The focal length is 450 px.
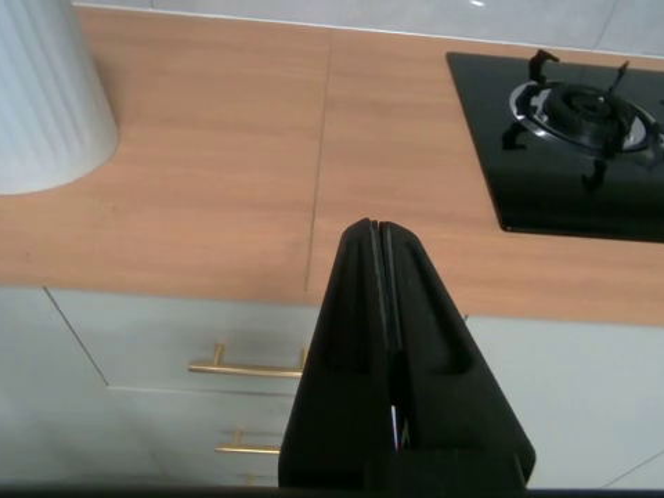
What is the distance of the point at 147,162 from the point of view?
1.524 feet

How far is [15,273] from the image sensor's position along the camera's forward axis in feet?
1.184

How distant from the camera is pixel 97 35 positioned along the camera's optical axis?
665 millimetres

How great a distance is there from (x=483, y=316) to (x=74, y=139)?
1.295 feet

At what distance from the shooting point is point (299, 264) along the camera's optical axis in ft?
1.254

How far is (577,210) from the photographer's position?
44.9 cm

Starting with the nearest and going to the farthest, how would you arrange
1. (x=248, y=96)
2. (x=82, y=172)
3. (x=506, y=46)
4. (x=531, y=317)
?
1. (x=531, y=317)
2. (x=82, y=172)
3. (x=248, y=96)
4. (x=506, y=46)

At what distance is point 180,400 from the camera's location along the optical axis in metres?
0.553

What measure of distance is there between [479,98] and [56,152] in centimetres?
48.9

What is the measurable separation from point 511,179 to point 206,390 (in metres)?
0.414

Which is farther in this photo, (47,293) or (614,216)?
(614,216)

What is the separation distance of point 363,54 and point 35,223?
492 millimetres

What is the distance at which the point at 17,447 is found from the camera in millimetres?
723

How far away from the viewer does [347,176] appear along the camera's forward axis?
0.468m

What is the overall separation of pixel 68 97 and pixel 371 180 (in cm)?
28.7

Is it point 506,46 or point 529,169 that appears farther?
point 506,46

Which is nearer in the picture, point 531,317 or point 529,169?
point 531,317

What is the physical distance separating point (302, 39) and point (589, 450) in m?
0.748

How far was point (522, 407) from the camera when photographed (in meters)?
0.521

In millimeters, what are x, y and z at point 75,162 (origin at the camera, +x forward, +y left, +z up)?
(432, 241, 81)

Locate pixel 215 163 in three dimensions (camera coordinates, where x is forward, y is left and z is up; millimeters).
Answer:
(469, 120, 87)

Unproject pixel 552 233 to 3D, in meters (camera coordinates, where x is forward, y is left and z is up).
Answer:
(0.425, -0.210, 0.015)

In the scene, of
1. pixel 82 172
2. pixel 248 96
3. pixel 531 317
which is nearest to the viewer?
pixel 531 317
